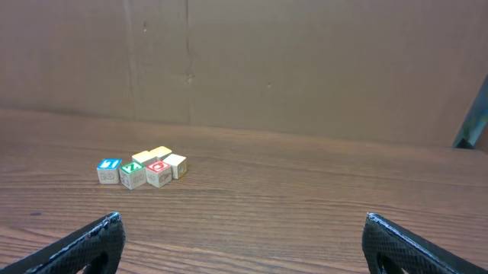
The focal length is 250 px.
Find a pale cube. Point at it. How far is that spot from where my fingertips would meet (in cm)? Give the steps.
Where the fingertips would meet: pixel (241, 226), depth: about 9.5 cm
Pale cube: pixel (107, 170), depth: about 39.3 cm
Ahead = object depth - fingertip depth = 39.3 - 9.5 = 29.8 cm
Right of the fingertips: about -21.4 cm
Down from the fingertips: about 2.0 cm
Straight-line distance = sqrt(ahead^2 + right^2 + down^2) = sqrt(29.8^2 + (-21.4)^2 + 2.0^2) = 36.7 cm
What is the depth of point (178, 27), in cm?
54.9
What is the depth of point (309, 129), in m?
0.617
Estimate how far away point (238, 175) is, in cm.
44.9
